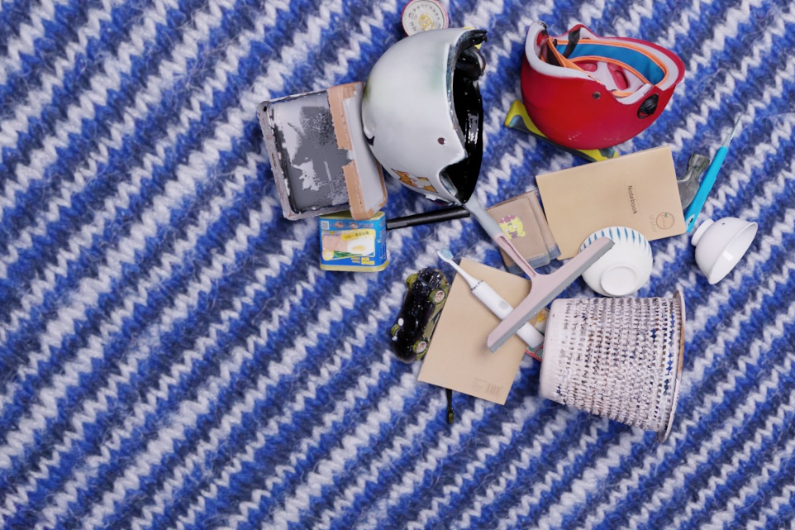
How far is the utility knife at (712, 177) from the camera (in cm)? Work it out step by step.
Edge pixels: (741, 114), (685, 231)
Actual size across the line of sight ~ 20.4 cm
Size in pixels = sqrt((741 - 685)**2 + (231 - 114)**2) = 130 px
Focal length ~ 760 px
Distance = focal length * actual size / size in pixels = 760 * 20.4 / 130 = 119.3 cm
